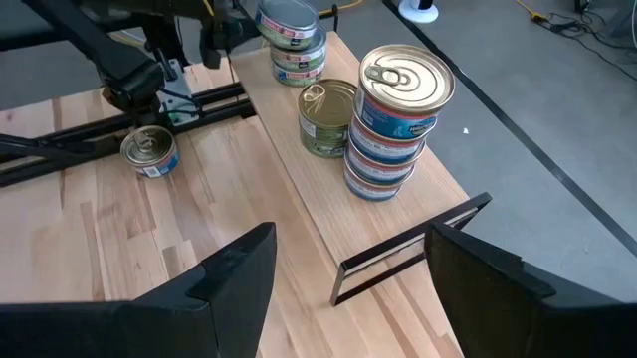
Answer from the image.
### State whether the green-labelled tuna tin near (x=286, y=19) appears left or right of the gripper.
Left

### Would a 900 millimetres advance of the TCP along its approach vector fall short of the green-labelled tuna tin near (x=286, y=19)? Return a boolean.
False

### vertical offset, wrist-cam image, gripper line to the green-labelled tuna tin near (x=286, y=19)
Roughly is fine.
Up: 107 millimetres

